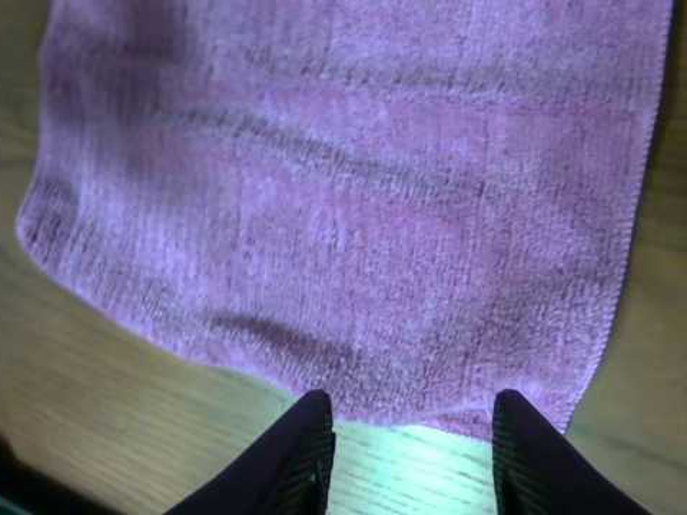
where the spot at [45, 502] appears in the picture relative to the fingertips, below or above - below
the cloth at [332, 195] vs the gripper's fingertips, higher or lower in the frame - higher
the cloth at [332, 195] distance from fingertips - 133 mm
